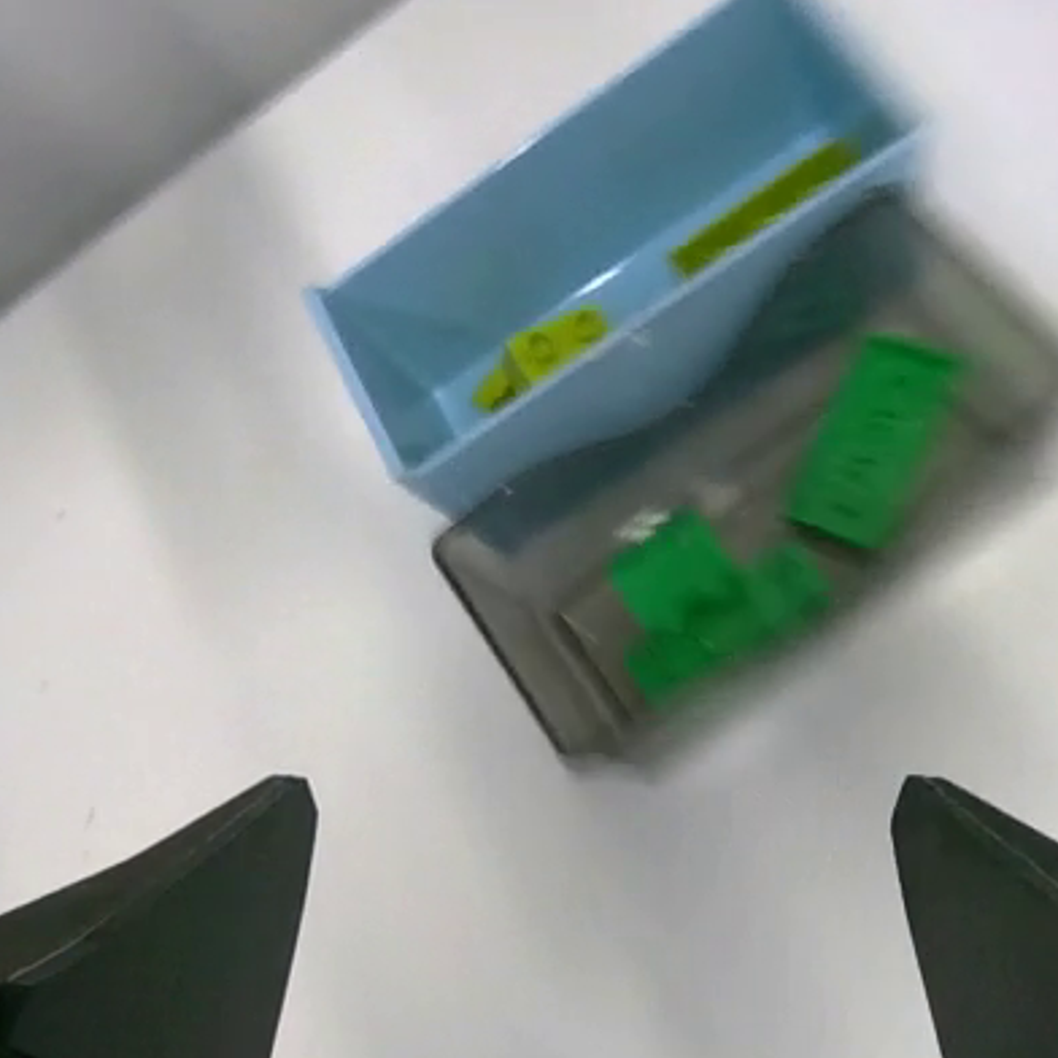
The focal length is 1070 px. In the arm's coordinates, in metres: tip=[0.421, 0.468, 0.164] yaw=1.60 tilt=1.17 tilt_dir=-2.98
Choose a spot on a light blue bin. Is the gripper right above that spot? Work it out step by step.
Light blue bin: pixel (581, 217)
Going straight down, the gripper lands at: (782, 884)
Gap right in the image ≈ -0.044 m
Gap up in the image ≈ 0.200 m
Image right, in the arm's axes = (cos(yaw), sin(yaw)) = (cos(1.60), sin(1.60)) = (-0.029, 1.000)
Image up, in the arm's axes = (-sin(yaw), cos(yaw)) = (-1.000, -0.029)
Move = gap right × image right + gap up × image up = -0.044 × (-0.029, 1.000) + 0.200 × (-1.000, -0.029) = (-0.199, -0.050) m
Target = tip + move = (0.421, 0.468) + (-0.199, -0.050) = (0.222, 0.418) m
Length of the move = √((-0.199)² + (-0.050)²) = 0.205 m
Lined up (within 0.02 m)? 0.205 ≥ 0.02, so no
